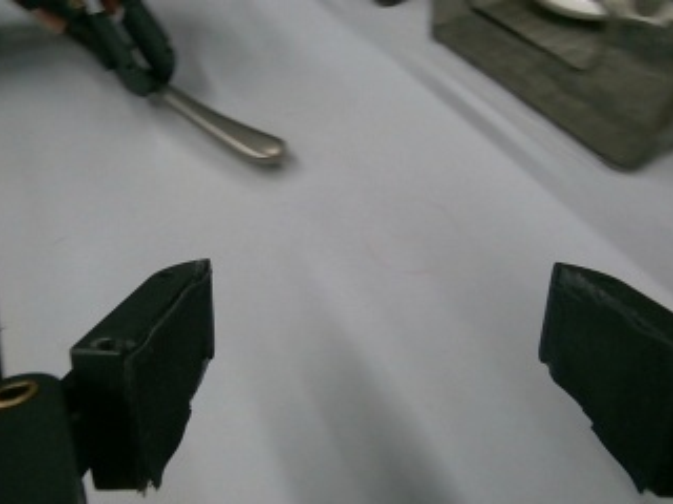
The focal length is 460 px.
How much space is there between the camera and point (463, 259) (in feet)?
0.604

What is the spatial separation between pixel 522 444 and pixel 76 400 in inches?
5.10

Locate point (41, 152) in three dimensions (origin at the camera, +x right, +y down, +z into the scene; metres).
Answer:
(-0.165, -0.056, 0.251)

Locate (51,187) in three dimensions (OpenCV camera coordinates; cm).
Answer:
(-14.8, -3.3, 23.4)

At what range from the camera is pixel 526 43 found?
213 mm

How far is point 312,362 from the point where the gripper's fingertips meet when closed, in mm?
65

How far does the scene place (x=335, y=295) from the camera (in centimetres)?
18.1

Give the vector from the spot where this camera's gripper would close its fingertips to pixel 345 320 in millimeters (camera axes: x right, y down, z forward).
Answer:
(-4, 19, 62)

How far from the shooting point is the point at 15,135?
0.859ft

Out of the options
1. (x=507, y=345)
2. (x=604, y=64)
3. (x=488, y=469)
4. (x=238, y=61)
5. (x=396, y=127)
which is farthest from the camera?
(x=238, y=61)

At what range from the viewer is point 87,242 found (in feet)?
0.689

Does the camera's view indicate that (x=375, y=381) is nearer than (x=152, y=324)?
No

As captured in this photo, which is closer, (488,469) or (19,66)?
(488,469)

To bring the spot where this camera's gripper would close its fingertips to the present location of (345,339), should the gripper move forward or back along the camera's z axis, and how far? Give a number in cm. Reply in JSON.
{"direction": "forward", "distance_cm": 5.7}

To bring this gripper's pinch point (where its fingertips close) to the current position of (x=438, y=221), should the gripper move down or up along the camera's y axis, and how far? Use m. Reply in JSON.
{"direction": "up", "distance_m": 0.020}

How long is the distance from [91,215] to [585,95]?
233 mm

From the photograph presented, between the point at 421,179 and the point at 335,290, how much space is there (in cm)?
6.9

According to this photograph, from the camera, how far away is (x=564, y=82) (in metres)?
0.204

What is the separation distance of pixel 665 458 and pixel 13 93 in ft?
1.181

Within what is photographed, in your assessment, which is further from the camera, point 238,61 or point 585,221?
point 238,61

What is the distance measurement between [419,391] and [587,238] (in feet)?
0.308

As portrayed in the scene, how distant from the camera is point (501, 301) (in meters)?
0.171

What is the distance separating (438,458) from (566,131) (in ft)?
0.538

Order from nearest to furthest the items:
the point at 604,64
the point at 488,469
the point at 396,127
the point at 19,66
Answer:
the point at 488,469 < the point at 604,64 < the point at 396,127 < the point at 19,66

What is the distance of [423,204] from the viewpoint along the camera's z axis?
0.203 m

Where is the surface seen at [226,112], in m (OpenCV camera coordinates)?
(-0.062, -0.079, 0.256)

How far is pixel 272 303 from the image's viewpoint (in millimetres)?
182
